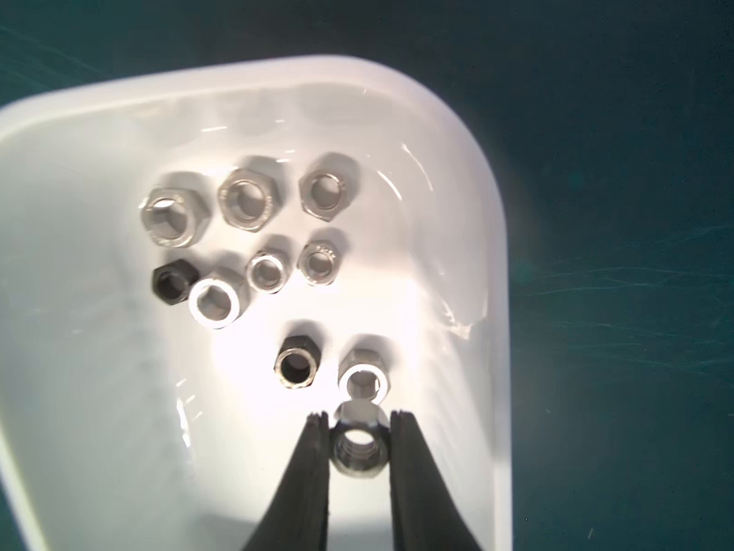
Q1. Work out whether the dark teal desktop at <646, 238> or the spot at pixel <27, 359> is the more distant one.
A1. dark teal desktop at <646, 238>

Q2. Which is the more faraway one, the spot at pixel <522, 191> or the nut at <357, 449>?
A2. spot at pixel <522, 191>

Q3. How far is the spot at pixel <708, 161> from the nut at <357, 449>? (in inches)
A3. 7.9

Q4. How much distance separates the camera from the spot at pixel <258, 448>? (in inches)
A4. 6.6

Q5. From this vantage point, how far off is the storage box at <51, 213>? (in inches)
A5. 4.0

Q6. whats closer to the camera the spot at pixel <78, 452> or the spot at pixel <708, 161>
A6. spot at pixel <78, 452>

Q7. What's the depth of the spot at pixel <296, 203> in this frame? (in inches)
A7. 5.5

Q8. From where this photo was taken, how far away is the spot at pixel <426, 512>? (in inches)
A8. 2.4

